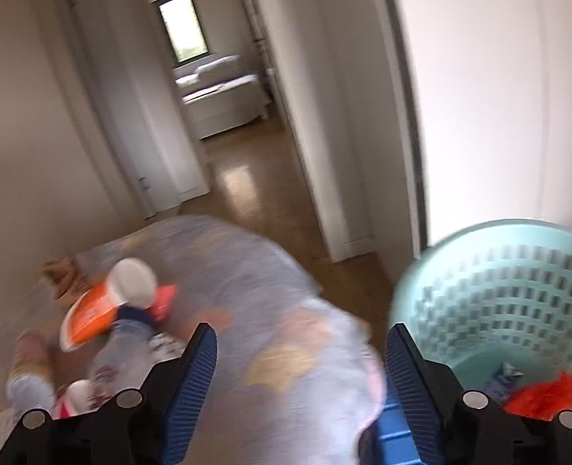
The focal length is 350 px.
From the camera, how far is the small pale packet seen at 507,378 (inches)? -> Maybe 14.1 in.
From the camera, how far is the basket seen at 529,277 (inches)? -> Maybe 13.0 in.
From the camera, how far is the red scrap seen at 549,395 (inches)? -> Maybe 11.1 in.
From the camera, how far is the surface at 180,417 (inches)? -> Maybe 3.1 in.
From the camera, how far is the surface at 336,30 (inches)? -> Maybe 34.4 in.
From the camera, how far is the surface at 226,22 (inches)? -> Maybe 173.2 in.
